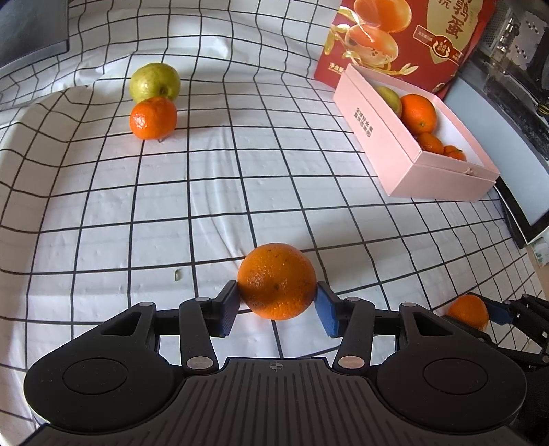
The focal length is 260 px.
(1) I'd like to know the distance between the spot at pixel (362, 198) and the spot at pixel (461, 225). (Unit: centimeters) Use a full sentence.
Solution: The vector from the spot at pixel (362, 198) to the spot at pixel (461, 225) has a length of 15.4 cm.
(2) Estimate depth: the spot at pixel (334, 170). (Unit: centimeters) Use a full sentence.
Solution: The distance between the lens and the spot at pixel (334, 170) is 25.9 cm.
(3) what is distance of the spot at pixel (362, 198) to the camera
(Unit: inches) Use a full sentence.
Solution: The depth of the spot at pixel (362, 198) is 9.6 in.
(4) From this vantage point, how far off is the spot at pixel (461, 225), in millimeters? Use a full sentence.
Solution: Along the camera's viewing axis, the spot at pixel (461, 225) is 265 mm out.
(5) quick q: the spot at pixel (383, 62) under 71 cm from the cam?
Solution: yes
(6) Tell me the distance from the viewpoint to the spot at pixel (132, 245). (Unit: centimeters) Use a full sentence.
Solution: The range from the camera to the spot at pixel (132, 245) is 16.8 cm.
